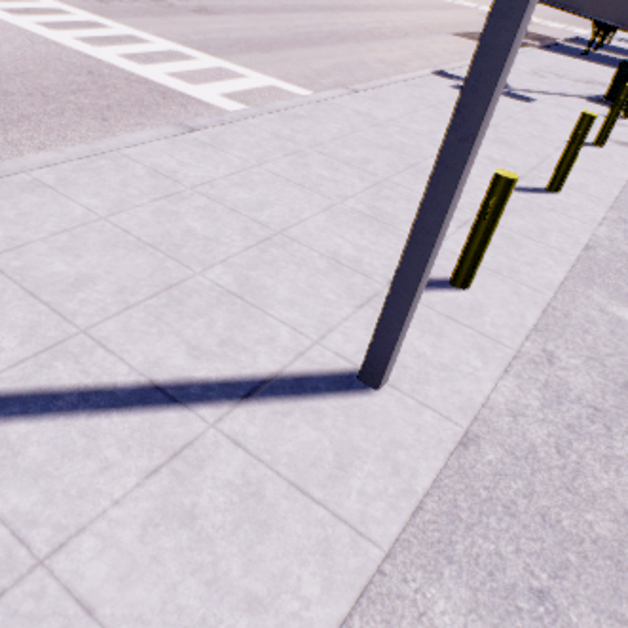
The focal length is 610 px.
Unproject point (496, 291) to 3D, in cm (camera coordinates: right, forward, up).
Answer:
(175, 636, 26)

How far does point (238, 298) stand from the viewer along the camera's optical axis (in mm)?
5124

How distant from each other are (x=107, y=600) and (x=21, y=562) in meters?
0.46

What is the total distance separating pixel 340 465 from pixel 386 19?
25.0m

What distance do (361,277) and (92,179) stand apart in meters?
3.11

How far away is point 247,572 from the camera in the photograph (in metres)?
3.17

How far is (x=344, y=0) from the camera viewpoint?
92.1 ft

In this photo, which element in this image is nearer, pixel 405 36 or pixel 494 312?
pixel 494 312

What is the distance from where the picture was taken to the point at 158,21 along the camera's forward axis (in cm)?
1554

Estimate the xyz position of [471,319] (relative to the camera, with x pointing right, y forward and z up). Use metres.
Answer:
(1.37, 5.78, -0.02)

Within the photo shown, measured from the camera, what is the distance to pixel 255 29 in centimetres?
1737

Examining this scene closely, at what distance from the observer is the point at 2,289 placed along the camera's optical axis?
4.42 m

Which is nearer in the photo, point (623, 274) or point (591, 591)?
point (591, 591)

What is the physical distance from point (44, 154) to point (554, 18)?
44.6 meters

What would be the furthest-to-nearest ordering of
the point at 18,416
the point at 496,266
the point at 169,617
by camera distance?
1. the point at 496,266
2. the point at 18,416
3. the point at 169,617

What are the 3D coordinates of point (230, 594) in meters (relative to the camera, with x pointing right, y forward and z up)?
(-0.43, 3.04, -1.35)

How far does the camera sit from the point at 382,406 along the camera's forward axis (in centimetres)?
447

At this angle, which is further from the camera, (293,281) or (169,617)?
(293,281)

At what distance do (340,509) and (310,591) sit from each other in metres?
0.56

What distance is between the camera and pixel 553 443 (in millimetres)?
4876

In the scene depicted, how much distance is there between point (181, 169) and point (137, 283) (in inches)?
103

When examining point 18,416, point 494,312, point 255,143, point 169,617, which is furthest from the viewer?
point 255,143

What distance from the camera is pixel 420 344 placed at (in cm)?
525
